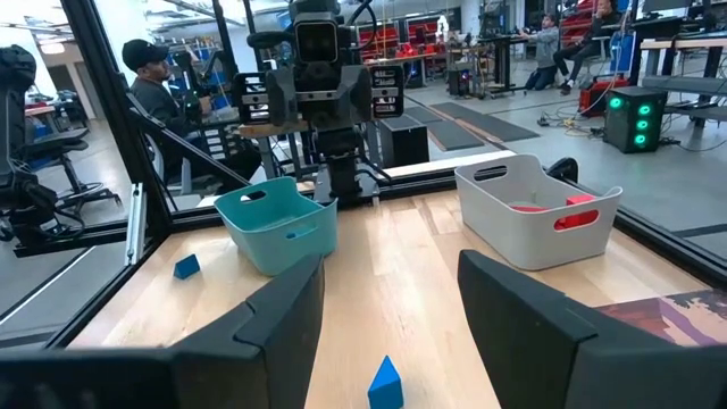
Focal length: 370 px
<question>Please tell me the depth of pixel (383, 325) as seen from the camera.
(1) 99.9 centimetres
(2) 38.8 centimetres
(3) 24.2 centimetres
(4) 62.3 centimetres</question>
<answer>2</answer>
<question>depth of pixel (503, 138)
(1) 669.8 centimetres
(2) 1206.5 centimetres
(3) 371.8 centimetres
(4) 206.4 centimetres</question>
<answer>3</answer>
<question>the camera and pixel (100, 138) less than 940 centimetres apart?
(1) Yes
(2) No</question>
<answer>1</answer>
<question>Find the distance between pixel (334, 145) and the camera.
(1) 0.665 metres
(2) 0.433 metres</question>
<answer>1</answer>
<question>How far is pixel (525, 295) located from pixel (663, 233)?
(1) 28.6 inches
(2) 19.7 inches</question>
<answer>2</answer>
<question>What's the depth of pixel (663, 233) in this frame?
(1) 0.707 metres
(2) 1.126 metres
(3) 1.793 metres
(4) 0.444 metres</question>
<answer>4</answer>
